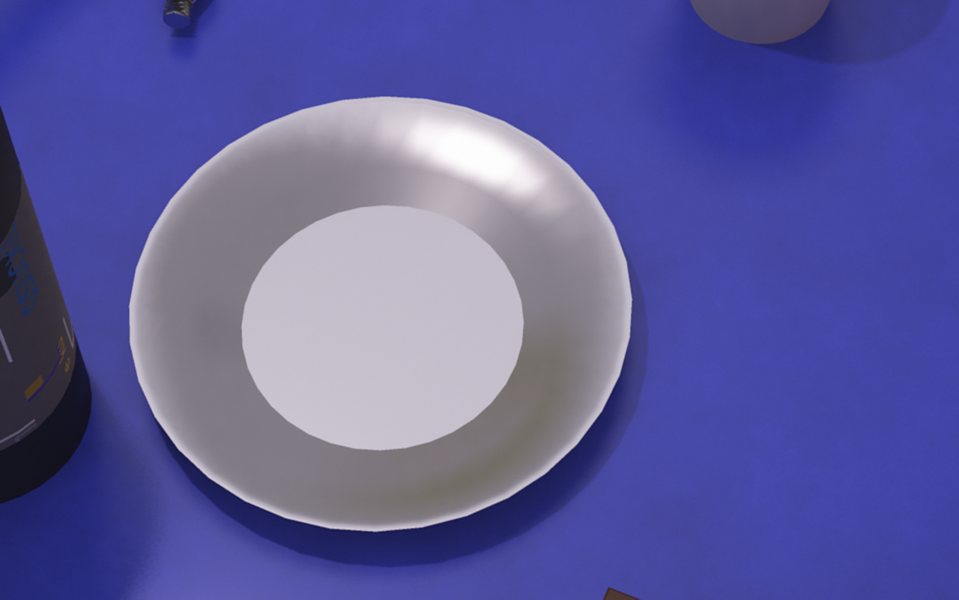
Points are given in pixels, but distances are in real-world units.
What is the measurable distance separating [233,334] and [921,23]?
12.98 inches

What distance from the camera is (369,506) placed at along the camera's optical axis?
3.028 ft

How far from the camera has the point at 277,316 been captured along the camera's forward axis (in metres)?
0.981

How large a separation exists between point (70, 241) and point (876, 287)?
332 millimetres

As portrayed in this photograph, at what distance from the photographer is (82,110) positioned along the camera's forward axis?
3.411 ft

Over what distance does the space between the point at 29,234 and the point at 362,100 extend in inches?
8.15

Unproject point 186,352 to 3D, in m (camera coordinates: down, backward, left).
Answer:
(0.021, -0.963, 0.116)

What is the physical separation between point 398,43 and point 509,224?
110 mm

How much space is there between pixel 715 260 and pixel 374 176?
0.476 feet

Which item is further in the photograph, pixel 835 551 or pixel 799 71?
pixel 799 71

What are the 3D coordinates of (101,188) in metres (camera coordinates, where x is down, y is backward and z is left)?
(-0.047, -1.019, 0.159)

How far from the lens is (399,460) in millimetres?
944

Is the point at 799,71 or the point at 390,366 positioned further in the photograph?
the point at 799,71

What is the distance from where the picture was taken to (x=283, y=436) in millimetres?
950

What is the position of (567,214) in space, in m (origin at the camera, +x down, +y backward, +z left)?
(-0.035, -0.988, -0.036)

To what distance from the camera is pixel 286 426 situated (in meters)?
0.955

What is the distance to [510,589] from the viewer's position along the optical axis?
3.028 feet

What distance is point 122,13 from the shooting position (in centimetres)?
106.6

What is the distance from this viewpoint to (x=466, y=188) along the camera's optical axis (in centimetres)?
100.5

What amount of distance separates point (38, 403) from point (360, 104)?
19.7 cm
